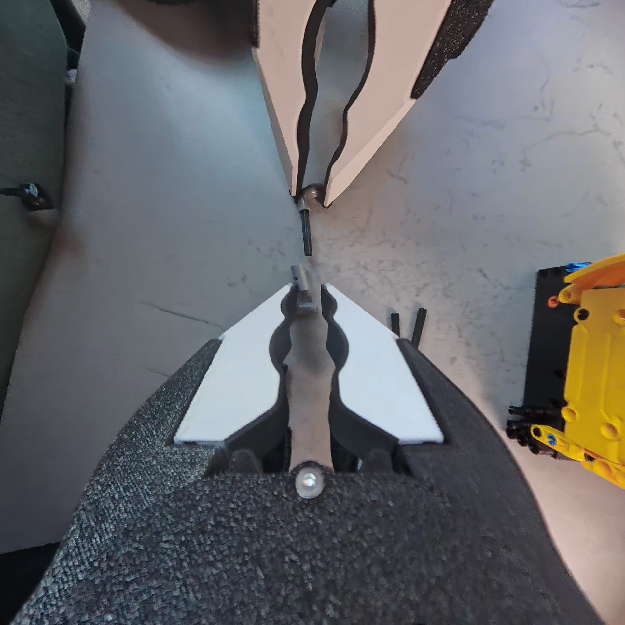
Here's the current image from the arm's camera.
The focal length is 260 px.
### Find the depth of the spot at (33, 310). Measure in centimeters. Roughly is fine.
16

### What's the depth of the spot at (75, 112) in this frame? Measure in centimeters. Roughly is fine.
16

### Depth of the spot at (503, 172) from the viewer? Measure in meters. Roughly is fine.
0.16

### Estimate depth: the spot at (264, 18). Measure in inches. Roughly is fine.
4

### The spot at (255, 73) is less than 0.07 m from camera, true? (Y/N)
N

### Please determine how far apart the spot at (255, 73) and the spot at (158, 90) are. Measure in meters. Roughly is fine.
0.06

